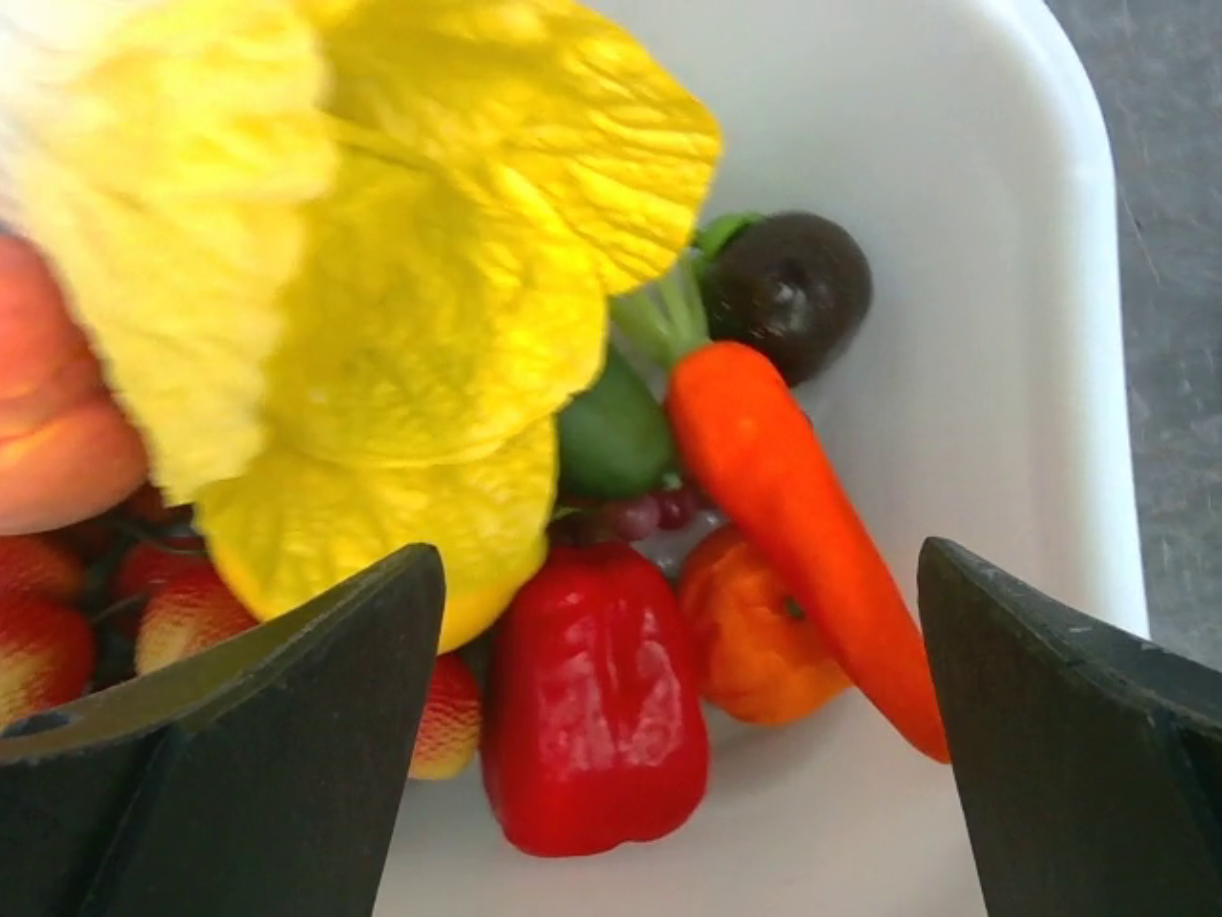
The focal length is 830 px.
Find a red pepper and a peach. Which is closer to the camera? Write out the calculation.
Red pepper: pixel (594, 744), depth ≈ 22.7 cm
Peach: pixel (4, 440), depth ≈ 19.7 cm
Depths: 19.7 < 22.7
Closer: peach
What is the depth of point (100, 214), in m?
0.132
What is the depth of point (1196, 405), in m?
0.368
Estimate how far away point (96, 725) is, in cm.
7.3
